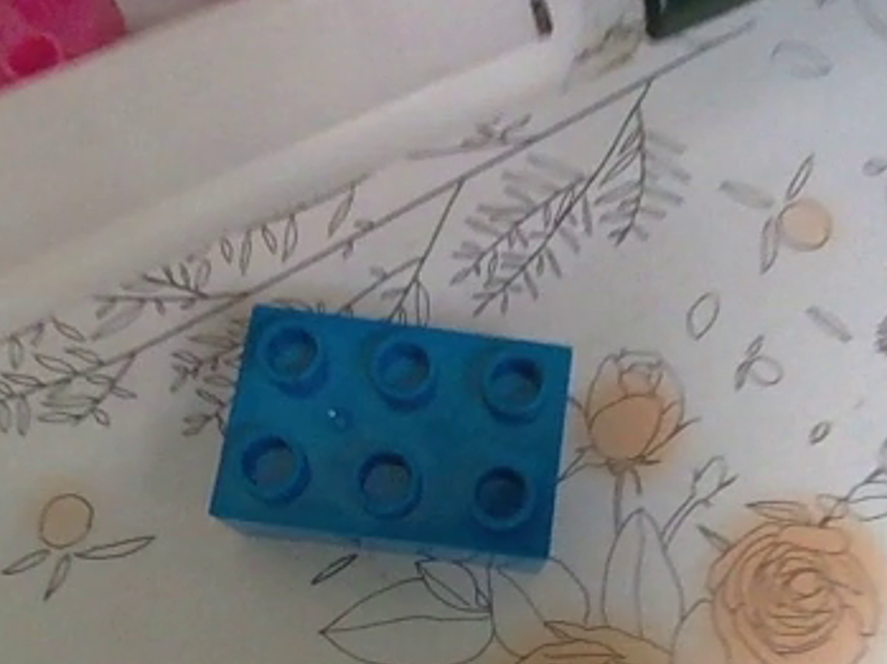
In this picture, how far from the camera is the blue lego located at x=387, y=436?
About 141 mm
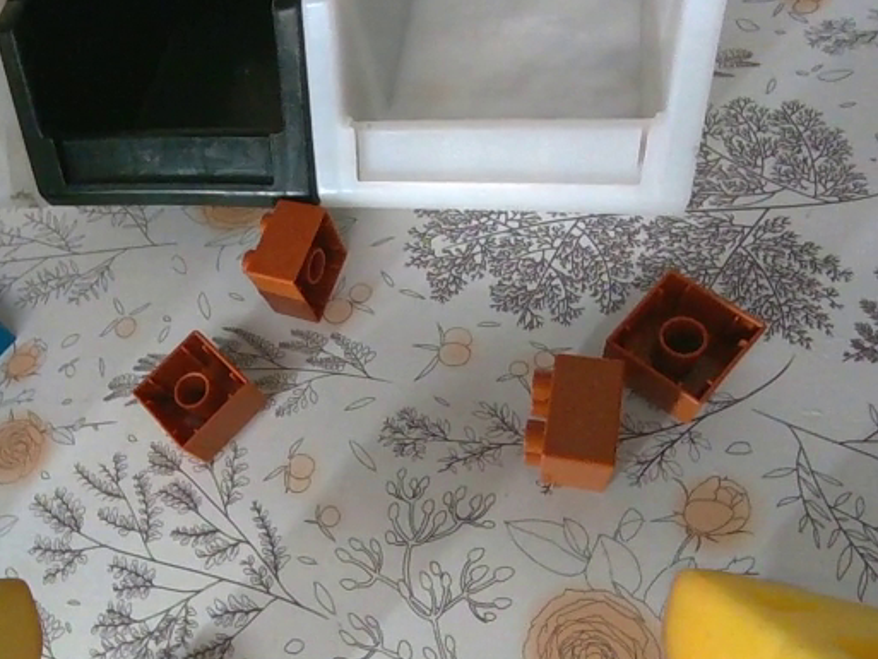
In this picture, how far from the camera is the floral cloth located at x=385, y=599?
About 207 mm
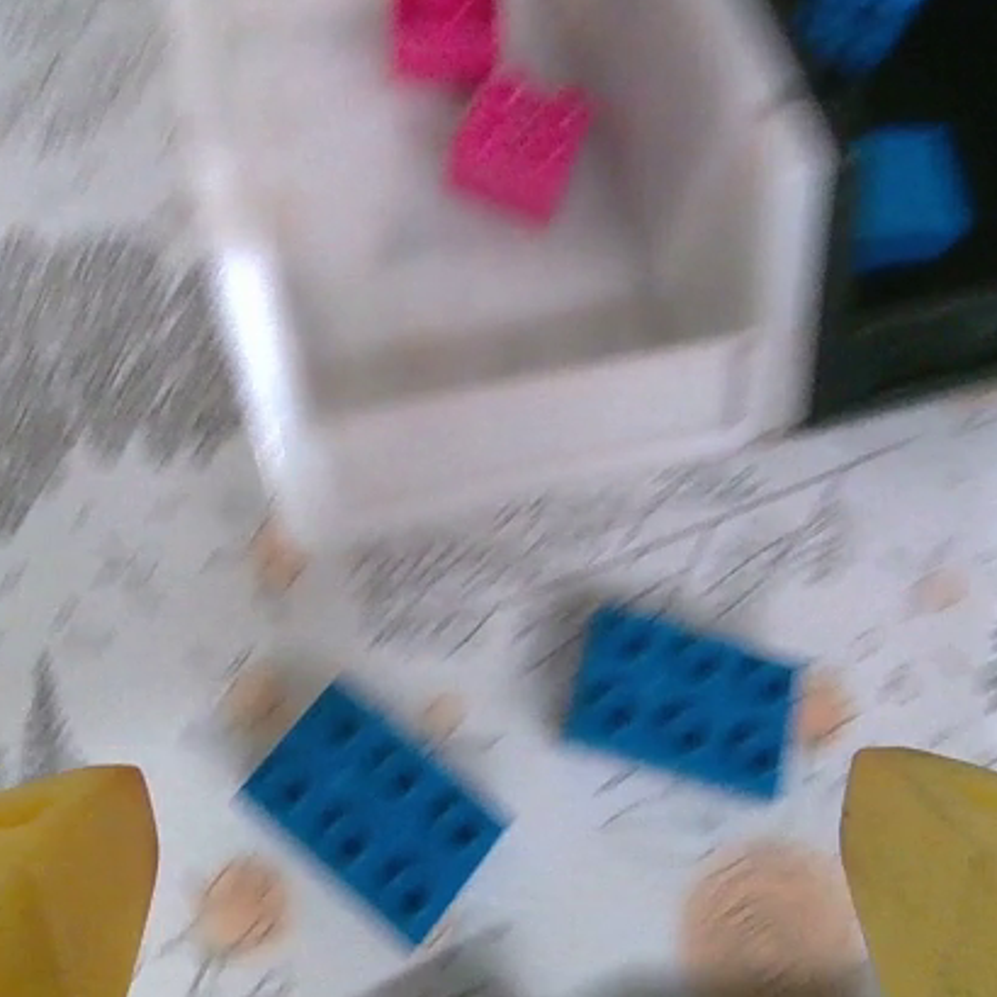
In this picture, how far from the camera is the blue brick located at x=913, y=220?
About 242 mm
